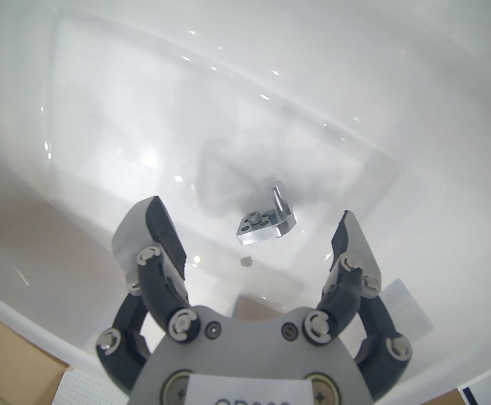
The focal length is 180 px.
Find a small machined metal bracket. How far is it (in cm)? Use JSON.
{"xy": [264, 225], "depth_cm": 13.6}
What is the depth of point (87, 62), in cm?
11.6
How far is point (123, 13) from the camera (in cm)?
10.2
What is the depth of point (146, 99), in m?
0.123
